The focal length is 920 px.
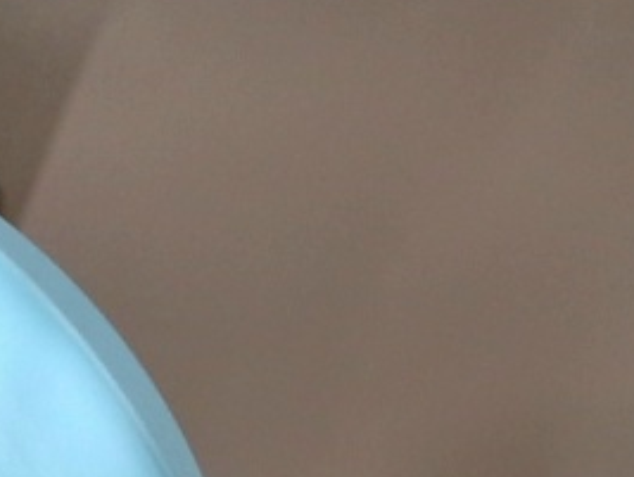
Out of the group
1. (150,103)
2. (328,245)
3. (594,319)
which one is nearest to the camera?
(150,103)

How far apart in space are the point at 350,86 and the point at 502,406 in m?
0.24

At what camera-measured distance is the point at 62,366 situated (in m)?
0.15

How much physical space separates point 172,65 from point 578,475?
39.5 cm

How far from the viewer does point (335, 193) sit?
562 millimetres

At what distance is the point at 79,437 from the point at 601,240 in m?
0.49

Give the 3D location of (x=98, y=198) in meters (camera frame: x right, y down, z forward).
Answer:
(-0.129, -0.023, 0.543)

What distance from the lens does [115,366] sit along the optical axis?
0.479 feet

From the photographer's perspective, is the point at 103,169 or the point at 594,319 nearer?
the point at 103,169

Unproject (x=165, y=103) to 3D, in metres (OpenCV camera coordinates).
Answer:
(-0.088, -0.077, 0.533)

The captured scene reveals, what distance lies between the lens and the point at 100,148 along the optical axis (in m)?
0.54

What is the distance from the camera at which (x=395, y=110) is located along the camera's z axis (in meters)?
0.55

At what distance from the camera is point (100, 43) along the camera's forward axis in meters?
0.52

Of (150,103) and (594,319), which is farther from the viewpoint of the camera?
(594,319)

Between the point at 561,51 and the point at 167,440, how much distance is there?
464 mm

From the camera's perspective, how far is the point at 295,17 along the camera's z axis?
1.737 feet

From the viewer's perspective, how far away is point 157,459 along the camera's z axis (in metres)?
0.15

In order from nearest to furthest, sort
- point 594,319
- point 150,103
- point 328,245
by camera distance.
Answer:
point 150,103 < point 328,245 < point 594,319

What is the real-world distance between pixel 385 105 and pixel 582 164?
0.13 metres

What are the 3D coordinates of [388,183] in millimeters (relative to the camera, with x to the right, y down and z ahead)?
(43, -32, 565)

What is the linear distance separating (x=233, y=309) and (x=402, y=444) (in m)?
0.15

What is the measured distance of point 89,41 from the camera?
20.39 inches
